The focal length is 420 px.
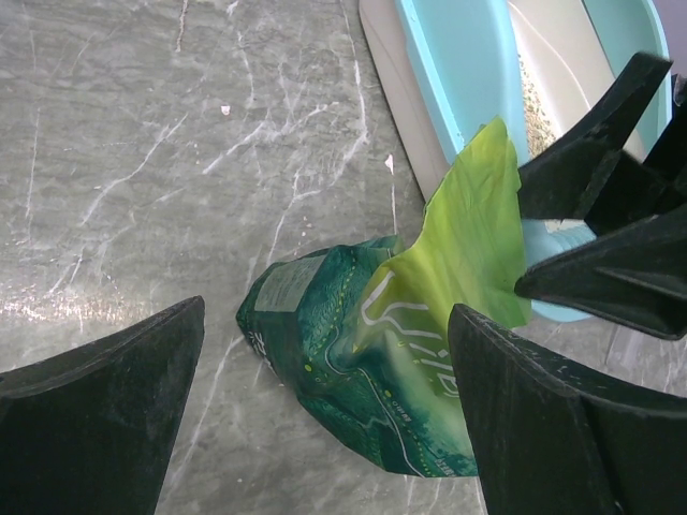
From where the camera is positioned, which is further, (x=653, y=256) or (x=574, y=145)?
(x=574, y=145)

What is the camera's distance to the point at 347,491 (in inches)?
13.81

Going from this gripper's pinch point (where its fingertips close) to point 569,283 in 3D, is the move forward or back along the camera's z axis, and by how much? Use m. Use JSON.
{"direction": "forward", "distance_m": 0.048}

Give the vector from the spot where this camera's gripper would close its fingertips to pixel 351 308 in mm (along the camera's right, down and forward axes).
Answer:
(11, 9, 84)

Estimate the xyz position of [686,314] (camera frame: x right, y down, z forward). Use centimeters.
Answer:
(16.1, 2.6, 19.4)

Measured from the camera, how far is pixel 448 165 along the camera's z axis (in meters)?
0.393

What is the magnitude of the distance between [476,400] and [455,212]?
10.2 cm

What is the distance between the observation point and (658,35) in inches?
18.27

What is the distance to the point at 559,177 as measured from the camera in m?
0.251

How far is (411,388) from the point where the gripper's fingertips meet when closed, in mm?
105

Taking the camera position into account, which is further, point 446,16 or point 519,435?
point 446,16

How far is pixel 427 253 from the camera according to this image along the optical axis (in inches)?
6.90

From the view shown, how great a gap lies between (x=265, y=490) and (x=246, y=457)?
0.030 m

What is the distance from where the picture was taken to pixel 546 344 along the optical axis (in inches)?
19.42

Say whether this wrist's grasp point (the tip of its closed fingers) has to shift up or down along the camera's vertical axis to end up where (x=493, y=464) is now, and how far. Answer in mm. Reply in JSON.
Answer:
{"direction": "down", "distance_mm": 33}

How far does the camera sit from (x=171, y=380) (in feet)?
0.400

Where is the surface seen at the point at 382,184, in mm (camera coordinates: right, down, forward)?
(43, -81, 445)

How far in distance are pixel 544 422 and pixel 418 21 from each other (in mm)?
399

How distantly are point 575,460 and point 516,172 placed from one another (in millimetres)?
189

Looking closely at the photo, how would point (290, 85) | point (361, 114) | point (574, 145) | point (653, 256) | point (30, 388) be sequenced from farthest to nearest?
point (361, 114) → point (290, 85) → point (574, 145) → point (653, 256) → point (30, 388)

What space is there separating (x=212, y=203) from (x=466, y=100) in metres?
0.238

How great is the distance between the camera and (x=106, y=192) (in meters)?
0.325

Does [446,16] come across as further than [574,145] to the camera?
Yes

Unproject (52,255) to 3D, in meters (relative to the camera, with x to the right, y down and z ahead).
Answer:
(-0.209, -0.003, 0.299)

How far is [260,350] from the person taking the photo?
12.89 inches

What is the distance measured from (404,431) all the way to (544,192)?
169 millimetres

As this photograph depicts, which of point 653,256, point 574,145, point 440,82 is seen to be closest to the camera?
point 653,256
